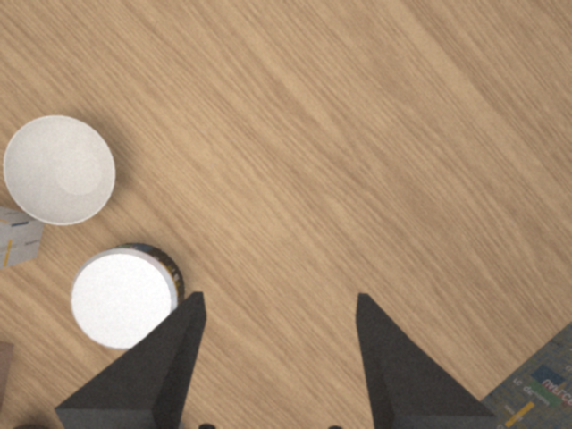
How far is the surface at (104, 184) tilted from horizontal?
about 42 degrees
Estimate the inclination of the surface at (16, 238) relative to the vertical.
about 0 degrees
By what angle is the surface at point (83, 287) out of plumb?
about 90 degrees
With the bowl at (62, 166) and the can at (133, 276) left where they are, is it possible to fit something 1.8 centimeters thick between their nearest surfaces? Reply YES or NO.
YES
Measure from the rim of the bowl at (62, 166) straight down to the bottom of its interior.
about 2.6 centimeters
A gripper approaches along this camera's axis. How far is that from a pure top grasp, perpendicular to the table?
about 6 degrees
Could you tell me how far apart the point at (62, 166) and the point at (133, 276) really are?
about 11.6 centimeters
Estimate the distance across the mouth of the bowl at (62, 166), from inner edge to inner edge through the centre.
about 8.3 centimeters
